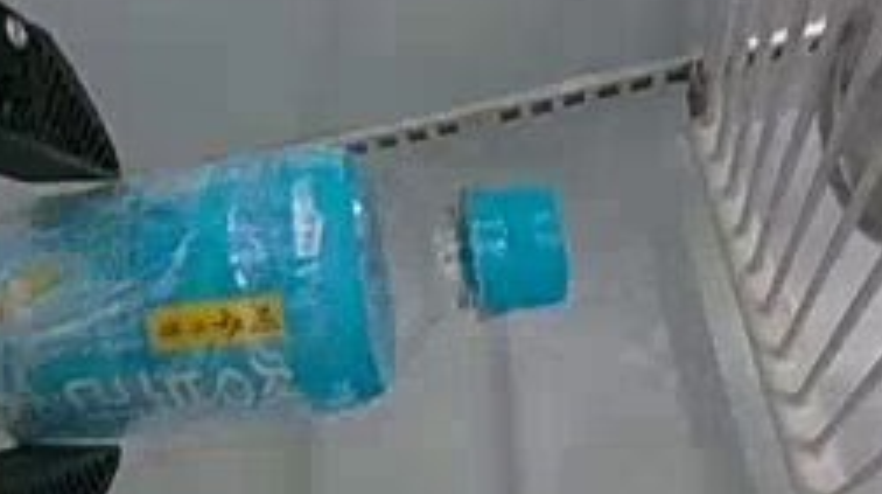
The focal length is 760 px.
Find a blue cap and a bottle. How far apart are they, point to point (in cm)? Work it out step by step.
Blue cap: at (516, 261), depth ≈ 14.9 cm
Bottle: at (232, 289), depth ≈ 15.1 cm
Gap across the image ≈ 5.6 cm
Depth gap = 15.1 - 14.9 = 0.2 cm
Distance = sqrt(gap across the image^2 + depth gap^2) = sqrt(5.6^2 + 0.2^2) = 5.6 cm
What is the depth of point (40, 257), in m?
0.163
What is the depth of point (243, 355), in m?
0.154
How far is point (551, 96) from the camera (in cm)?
32.5
